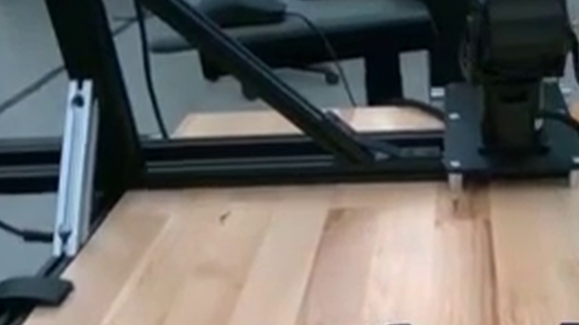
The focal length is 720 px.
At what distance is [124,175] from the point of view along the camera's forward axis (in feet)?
2.30

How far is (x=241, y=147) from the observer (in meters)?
0.72

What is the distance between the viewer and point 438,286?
0.50m

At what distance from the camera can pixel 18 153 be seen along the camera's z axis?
2.353ft

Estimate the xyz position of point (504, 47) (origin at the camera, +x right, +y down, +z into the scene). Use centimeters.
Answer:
(17.3, -9.3, 56.6)

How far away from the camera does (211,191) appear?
68.7 centimetres

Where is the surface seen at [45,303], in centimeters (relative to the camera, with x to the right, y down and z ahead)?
(-17.3, 10.4, 55.5)

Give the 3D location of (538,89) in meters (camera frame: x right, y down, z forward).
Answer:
(0.215, -0.064, 0.604)

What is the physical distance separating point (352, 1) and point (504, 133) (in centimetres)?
42.9

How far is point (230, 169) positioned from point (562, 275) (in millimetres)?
324

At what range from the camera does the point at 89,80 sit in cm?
65.9

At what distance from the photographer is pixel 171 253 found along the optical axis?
1.961 ft

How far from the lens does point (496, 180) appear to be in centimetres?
62.5

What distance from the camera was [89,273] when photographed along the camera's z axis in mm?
588

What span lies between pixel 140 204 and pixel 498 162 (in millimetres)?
323

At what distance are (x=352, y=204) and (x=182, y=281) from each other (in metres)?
0.16

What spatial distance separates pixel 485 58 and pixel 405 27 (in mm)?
370
